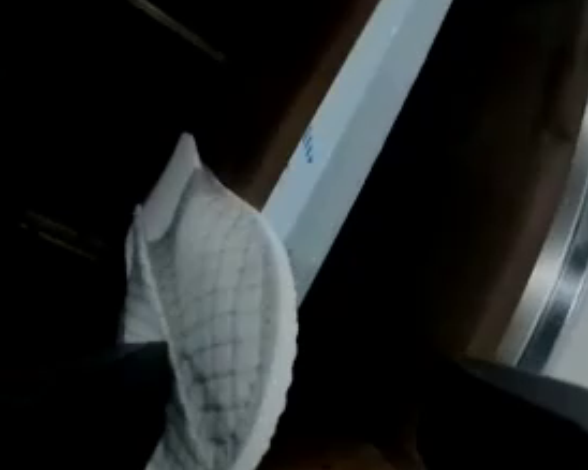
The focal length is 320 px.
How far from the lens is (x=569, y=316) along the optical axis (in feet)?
1.05

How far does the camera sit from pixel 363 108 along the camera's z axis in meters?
0.14

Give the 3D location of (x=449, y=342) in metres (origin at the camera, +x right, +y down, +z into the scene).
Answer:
(0.166, 0.118, 0.326)

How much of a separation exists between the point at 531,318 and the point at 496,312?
0.125 feet

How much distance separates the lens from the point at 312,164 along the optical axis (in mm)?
144

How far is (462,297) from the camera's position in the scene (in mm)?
332

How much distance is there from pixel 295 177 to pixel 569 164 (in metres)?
0.36

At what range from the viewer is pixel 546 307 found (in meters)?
0.30

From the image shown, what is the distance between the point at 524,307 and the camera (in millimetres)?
303

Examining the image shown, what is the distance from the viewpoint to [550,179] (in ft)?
1.02

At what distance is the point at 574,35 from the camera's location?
30.1 centimetres

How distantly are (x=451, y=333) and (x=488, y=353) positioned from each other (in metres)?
0.04

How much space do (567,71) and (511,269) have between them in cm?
26.8

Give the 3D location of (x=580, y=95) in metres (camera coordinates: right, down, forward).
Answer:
(0.360, -0.163, 0.301)
